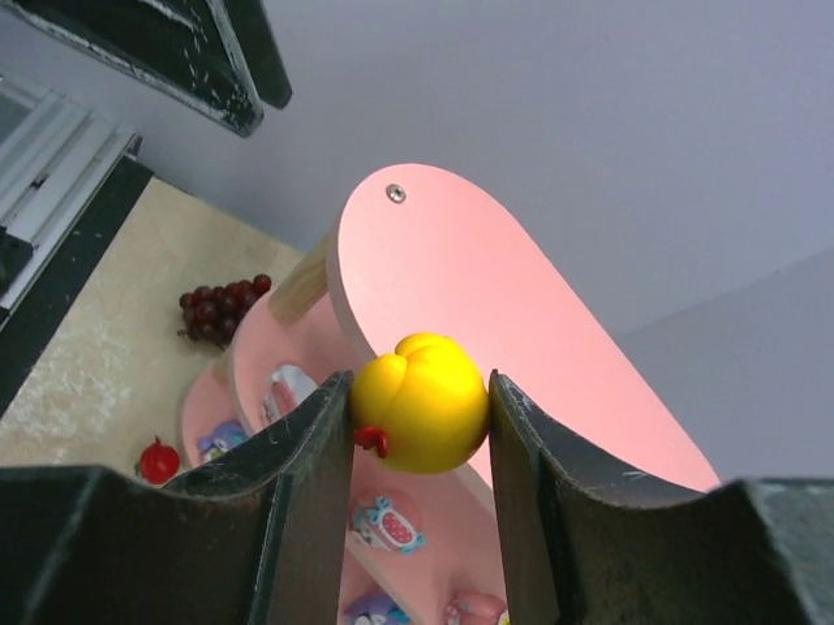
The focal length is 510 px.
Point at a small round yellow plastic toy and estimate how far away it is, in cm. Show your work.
Position in the image: (418, 397)
Edge pixels: (420, 333), (420, 473)
Size in the image = 473 − 333 = 140 px
Physical size ≈ 3.6 cm
Depth = focal length × physical size / size in the image = 510 × 3.6 / 140 = 13.1 cm
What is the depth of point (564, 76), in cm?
49.7
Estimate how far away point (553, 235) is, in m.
0.672
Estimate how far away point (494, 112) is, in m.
0.538
